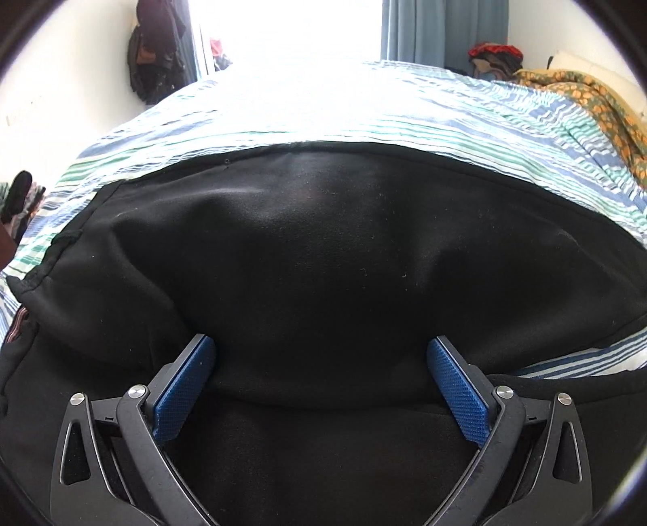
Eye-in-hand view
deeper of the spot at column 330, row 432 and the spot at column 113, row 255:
the spot at column 113, row 255
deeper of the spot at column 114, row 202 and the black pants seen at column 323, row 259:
the spot at column 114, row 202
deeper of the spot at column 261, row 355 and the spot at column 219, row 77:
the spot at column 219, row 77
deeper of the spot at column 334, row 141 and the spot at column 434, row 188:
the spot at column 334, row 141
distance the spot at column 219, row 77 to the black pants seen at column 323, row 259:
100.6 cm
